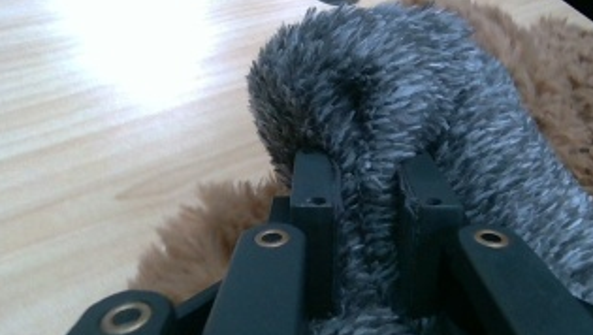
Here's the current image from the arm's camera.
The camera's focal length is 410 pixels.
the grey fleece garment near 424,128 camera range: 10 centimetres
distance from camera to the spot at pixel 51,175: 22 centimetres
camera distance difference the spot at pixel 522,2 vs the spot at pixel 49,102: 16 centimetres
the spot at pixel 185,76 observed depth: 28 centimetres
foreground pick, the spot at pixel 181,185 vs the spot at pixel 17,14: The spot at pixel 181,185
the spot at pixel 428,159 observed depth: 10 centimetres
